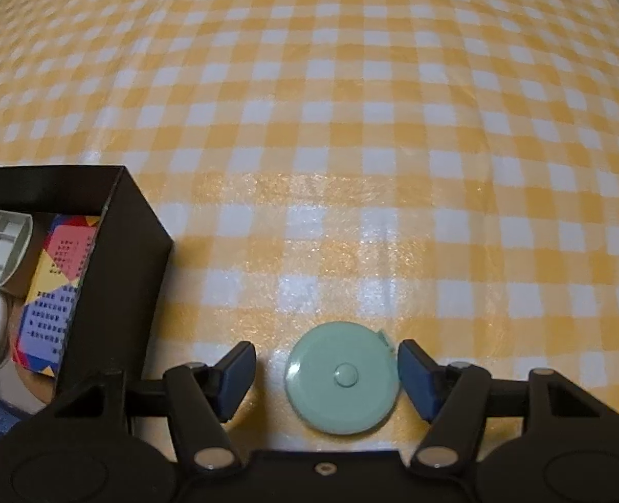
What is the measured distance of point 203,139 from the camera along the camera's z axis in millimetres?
225

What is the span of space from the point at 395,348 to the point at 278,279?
0.214 feet

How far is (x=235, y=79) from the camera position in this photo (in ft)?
0.793

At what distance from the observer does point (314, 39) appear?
0.251 m

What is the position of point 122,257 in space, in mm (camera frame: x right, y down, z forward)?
(-83, 2, 154)

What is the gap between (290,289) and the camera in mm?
184

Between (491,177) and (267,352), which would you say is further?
(491,177)

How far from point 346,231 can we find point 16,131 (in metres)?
0.296

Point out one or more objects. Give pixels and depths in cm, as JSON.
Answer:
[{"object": "black box", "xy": [126, 268], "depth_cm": 15.8}, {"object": "round mint-green tape measure", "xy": [341, 377], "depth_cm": 15.3}]

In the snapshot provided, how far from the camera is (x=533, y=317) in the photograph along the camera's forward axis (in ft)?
0.540

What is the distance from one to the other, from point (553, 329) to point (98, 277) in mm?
211

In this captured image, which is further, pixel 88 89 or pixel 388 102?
pixel 88 89

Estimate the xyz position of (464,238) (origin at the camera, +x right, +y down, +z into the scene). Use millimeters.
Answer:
(80, -7, 185)

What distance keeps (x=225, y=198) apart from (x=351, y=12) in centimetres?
19.0

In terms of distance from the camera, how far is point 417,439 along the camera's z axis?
0.148 m

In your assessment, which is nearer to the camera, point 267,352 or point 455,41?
point 267,352

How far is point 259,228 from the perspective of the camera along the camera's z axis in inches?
7.80

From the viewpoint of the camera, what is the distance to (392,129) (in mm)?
215
